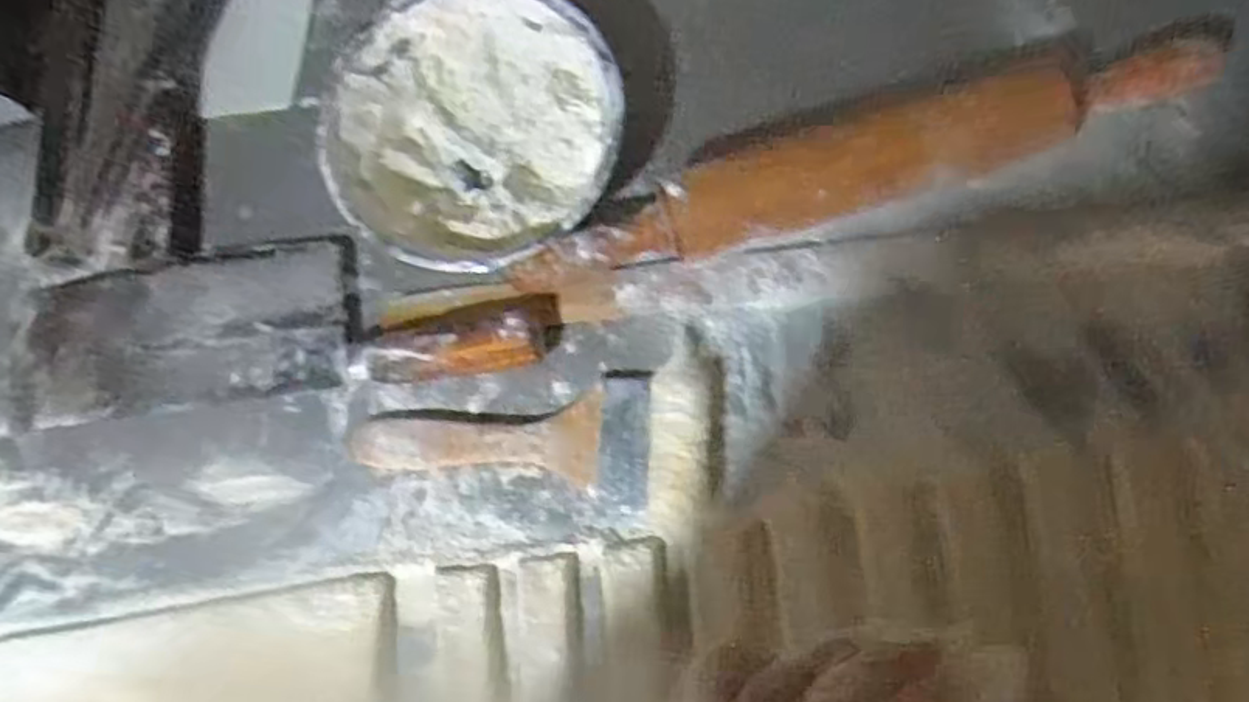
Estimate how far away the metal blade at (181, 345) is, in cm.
50.2
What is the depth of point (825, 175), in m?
0.456
